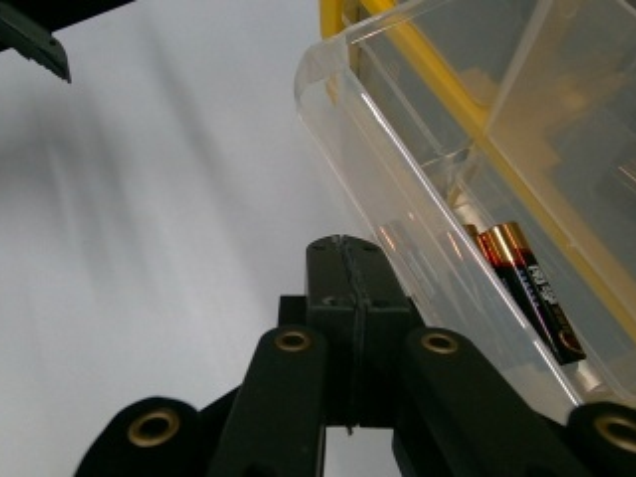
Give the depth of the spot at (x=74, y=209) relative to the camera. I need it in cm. Approximately 31.6 centimeters.
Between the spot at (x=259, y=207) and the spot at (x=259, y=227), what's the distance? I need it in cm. The distance is about 1.6 centimeters.
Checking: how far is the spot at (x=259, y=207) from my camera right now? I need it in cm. Close to 31.3 centimeters.
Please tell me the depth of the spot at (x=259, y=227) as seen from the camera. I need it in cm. The spot at (x=259, y=227) sits about 30.6 centimeters away.
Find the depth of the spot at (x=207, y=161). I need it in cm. Roughly 33.0 centimeters from the viewpoint.
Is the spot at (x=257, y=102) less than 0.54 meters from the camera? yes
